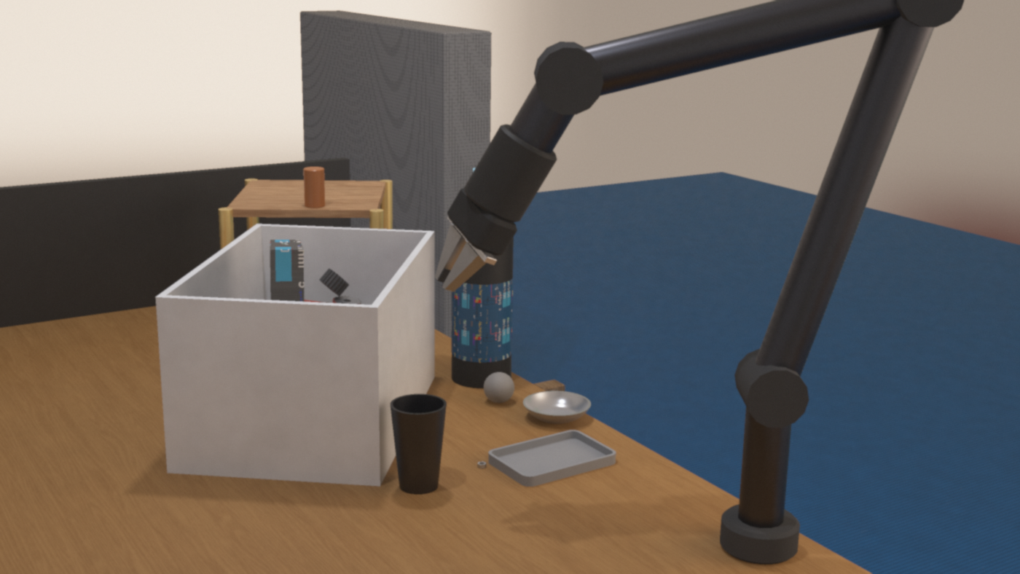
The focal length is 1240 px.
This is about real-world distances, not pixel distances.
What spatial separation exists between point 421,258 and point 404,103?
1.47 metres

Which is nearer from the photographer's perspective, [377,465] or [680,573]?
[680,573]

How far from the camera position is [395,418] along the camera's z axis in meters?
1.41

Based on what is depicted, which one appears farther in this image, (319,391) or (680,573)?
(319,391)

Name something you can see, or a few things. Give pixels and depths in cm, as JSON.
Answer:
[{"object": "tray", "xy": [551, 457], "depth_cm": 153.5}, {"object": "cylinder", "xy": [314, 187], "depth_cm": 182.4}]

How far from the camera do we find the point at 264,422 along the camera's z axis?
145.0 centimetres

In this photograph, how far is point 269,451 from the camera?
57.46 inches

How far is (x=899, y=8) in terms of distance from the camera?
1140mm

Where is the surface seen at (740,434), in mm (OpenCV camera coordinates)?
(691, 442, 3701)

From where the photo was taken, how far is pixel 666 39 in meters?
1.15

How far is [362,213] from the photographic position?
182.7cm

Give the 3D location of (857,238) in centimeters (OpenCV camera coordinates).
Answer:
(173.6, -24.2, 616.4)

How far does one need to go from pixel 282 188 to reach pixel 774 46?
1.02 metres

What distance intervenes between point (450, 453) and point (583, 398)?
22.7 centimetres

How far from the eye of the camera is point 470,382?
5.822ft

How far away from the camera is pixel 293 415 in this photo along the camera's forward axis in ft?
4.74

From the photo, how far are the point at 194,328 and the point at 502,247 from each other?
432mm
